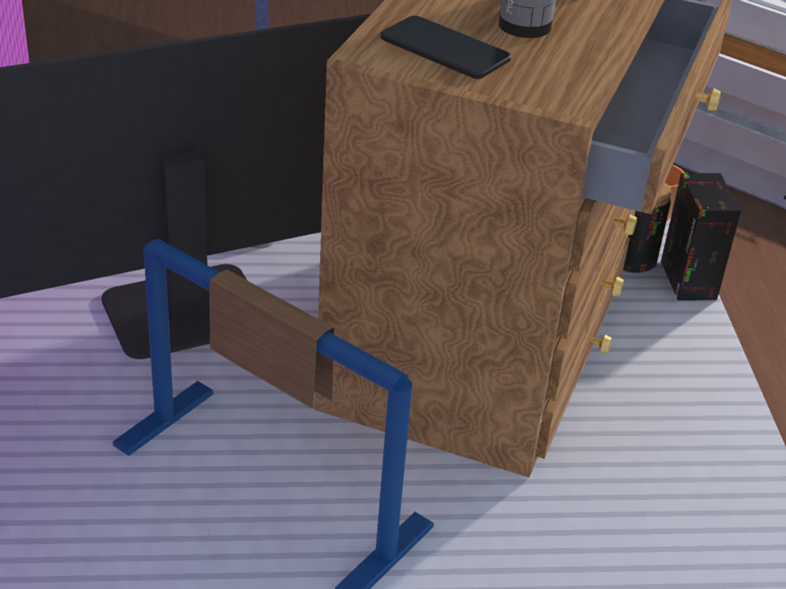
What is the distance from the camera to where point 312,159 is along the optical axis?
6.247ft

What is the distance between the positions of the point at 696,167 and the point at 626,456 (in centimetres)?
219.1

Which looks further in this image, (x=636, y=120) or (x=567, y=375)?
(x=567, y=375)

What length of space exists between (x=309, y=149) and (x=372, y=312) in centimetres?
32.4

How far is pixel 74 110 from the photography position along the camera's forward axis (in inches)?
66.87

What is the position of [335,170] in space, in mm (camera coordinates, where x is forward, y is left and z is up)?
(1579, 69, 148)

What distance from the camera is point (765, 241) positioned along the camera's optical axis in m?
3.587

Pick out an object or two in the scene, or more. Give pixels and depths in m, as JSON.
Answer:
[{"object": "phone", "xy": [445, 47], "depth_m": 1.534}]

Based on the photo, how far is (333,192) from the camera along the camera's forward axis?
1.599 metres

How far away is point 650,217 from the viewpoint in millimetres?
2053

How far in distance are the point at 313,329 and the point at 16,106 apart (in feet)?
1.651

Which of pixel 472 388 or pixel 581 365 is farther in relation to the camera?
pixel 581 365

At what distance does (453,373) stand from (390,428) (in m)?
0.240

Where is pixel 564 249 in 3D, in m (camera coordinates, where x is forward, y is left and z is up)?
(1.522, -0.198, 0.051)

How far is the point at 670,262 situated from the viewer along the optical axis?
2.104m

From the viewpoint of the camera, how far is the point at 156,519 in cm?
165.0

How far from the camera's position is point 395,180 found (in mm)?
1555

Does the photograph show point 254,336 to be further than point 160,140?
No
